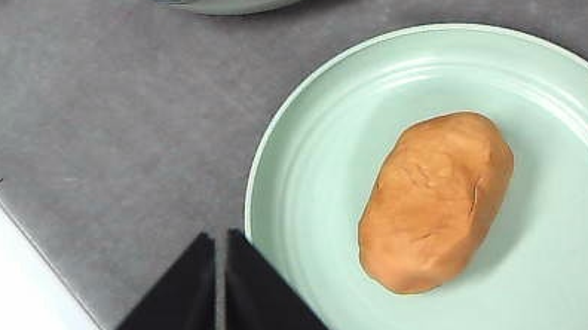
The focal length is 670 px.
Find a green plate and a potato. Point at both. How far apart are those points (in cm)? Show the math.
Green plate: pixel (563, 309), depth ≈ 30.8 cm
Potato: pixel (437, 195), depth ≈ 30.0 cm
Gap across the image ≈ 8.0 cm
Depth gap = 30.8 - 30.0 = 0.8 cm
Straight-line distance = sqrt(gap across the image^2 + depth gap^2) = sqrt(8.0^2 + 0.8^2) = 8.0 cm
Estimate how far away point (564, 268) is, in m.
0.315
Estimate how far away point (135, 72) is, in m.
0.438
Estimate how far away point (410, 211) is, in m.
0.303
